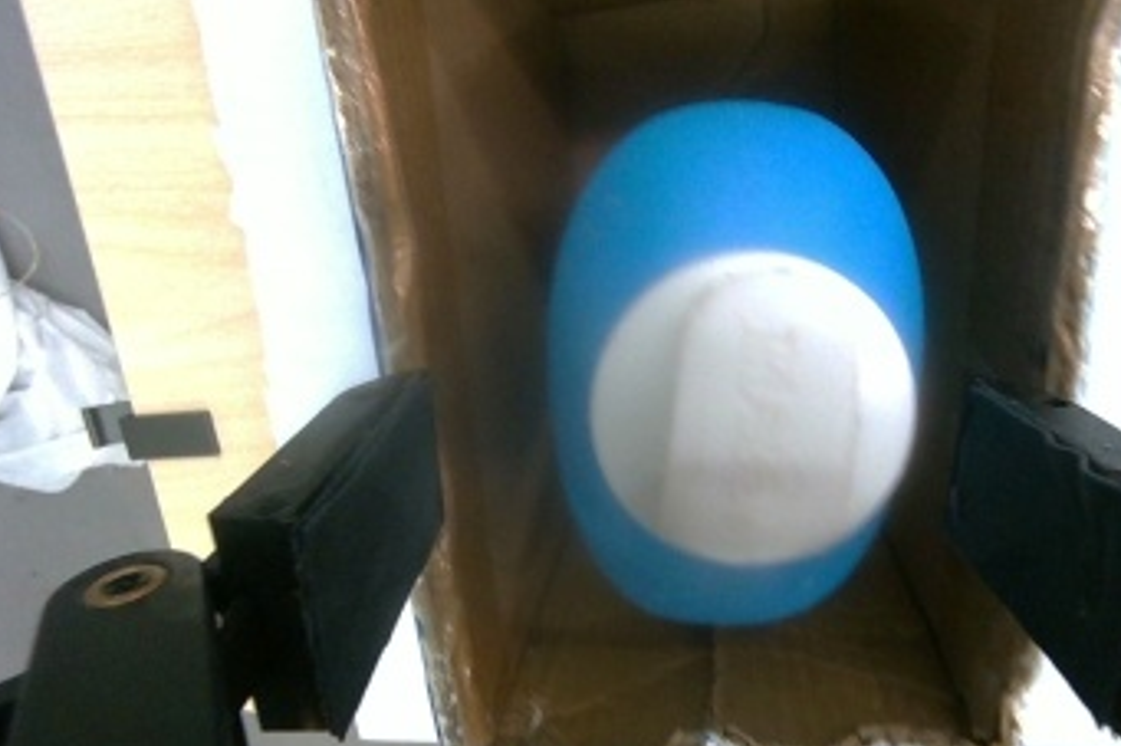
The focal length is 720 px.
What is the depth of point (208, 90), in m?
0.275
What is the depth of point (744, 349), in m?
0.074
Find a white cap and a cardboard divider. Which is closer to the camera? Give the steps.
White cap: pixel (754, 392), depth ≈ 7.5 cm
Cardboard divider: pixel (491, 87), depth ≈ 15.3 cm
Comparison: 7.5 < 15.3
Closer: white cap
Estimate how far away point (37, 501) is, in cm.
112.1
